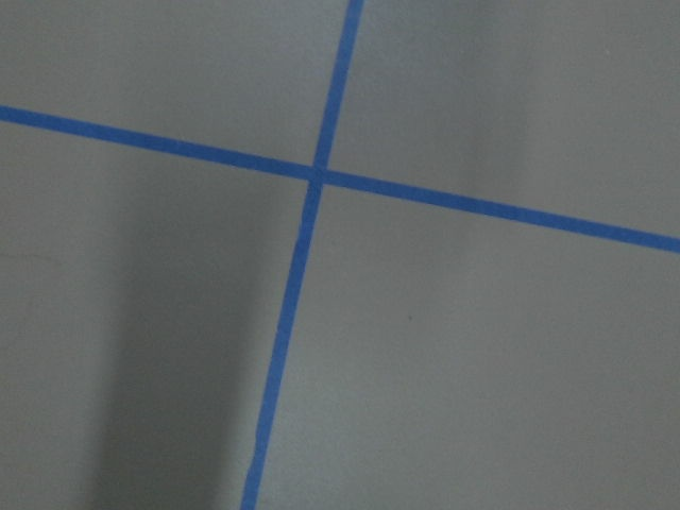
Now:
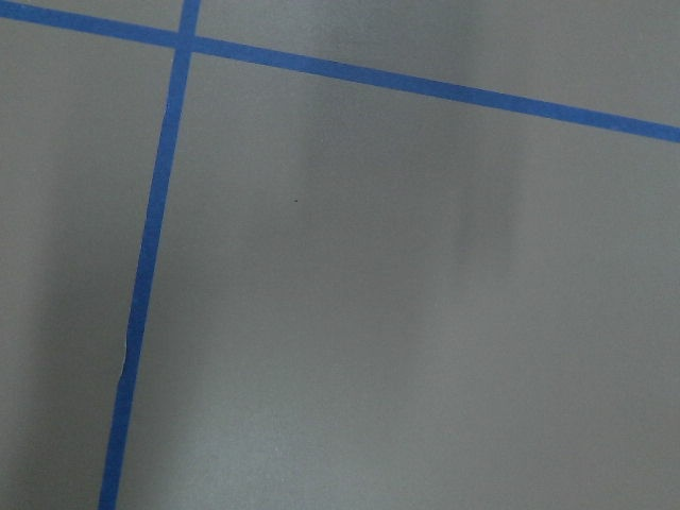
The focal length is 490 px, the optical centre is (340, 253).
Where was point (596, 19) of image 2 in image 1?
[678, 99]
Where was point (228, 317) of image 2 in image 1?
[324, 384]
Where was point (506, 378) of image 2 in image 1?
[582, 443]
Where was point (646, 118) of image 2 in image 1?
out of view
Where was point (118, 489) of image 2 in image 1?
out of view
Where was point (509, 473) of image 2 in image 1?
out of view
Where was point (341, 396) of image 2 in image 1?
[427, 458]
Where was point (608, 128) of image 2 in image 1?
out of view
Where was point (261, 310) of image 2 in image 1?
[354, 378]
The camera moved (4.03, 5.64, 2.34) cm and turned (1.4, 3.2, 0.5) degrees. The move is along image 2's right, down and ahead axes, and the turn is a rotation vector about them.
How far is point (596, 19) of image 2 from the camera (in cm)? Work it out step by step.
Same point in image 1: (678, 99)
Lens distortion: small
With the camera's turn undone = (678, 99) rotated by (-1.4, -3.2, -0.5) degrees = (636, 115)
Shift in y = 115 - 19 = 96 px
Pixels from centre = 115 - 253 = -138 px
Depth = (focal length · move down - pixels from centre · move ahead) / shift = (490 · 5.64 - (-138) · 2.34) / 96 = (2763.6 - (-322.92)) / 96 = 3086.52 / 96 = 32.2 cm
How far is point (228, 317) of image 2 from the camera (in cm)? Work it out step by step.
Same point in image 1: (324, 384)
Lens distortion: small
With the camera's turn undone = (324, 384) rotated by (-1.4, -3.2, -0.5) degrees = (298, 398)
Shift in y = 398 - 317 = 81 px
Pixels from centre = 398 - 253 = 145 px
Depth = (focal length · move down - pixels from centre · move ahead) / shift = (490 · 5.64 - 145 · 2.34) / 81 = (2763.6 - 339.3) / 81 = 2424.3 / 81 = 29.9 cm
